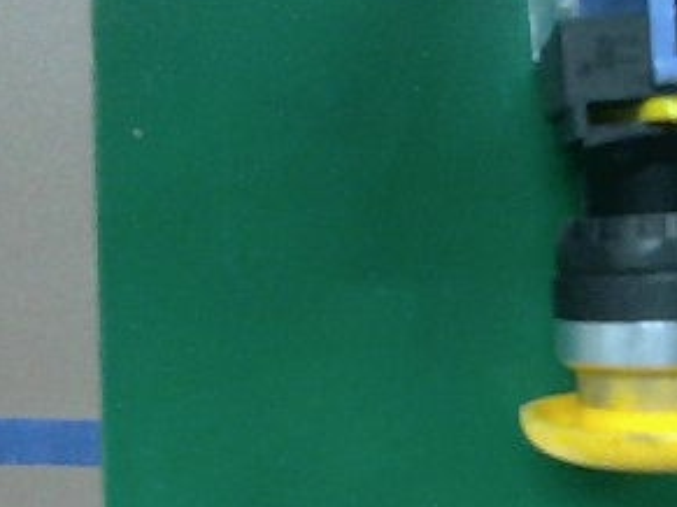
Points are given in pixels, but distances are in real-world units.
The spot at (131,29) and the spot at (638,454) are 89 mm apart.
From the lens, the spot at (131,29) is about 155 mm away.
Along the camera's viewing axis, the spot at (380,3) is 151 mm out.
